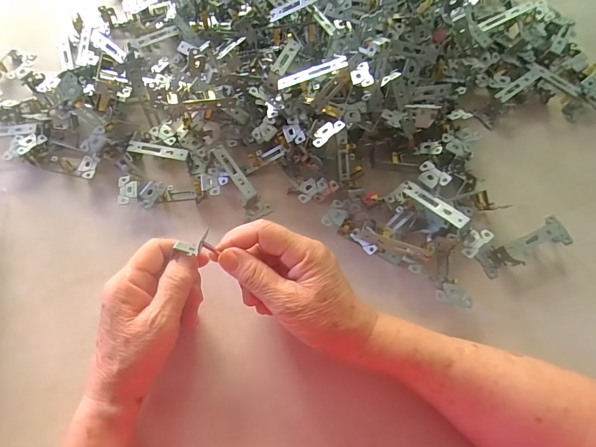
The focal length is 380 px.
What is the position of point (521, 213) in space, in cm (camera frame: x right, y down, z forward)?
(24.7, -1.1, 44.4)

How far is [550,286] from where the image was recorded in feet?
1.33

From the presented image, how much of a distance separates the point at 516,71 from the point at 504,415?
1.361 feet

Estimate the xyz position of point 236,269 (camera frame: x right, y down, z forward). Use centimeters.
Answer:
(-4.9, 3.6, 29.3)

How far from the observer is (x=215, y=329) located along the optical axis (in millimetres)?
358

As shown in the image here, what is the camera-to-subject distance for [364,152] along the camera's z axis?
0.44 m

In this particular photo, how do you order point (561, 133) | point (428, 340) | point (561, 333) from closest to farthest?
point (428, 340) < point (561, 333) < point (561, 133)

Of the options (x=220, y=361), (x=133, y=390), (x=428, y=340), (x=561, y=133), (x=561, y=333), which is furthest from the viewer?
(x=561, y=133)

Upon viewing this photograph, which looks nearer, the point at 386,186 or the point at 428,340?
the point at 428,340

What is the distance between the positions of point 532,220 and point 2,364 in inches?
22.05

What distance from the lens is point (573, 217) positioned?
1.436 feet

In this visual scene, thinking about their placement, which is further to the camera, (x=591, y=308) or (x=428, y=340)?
(x=591, y=308)

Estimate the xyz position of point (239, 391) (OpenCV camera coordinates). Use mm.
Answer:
(-54, 153, 342)

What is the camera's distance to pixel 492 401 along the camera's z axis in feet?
0.96

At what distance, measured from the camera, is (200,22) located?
0.46 meters

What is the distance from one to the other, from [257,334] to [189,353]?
6.6cm

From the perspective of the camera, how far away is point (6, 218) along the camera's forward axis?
38.6 cm

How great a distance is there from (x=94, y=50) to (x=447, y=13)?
41.4 centimetres

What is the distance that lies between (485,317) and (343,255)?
0.15 meters

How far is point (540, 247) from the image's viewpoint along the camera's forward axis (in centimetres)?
42.1

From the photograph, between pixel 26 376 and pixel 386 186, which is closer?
pixel 26 376

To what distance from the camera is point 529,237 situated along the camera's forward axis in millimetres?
410

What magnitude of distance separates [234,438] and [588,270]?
39.2 centimetres
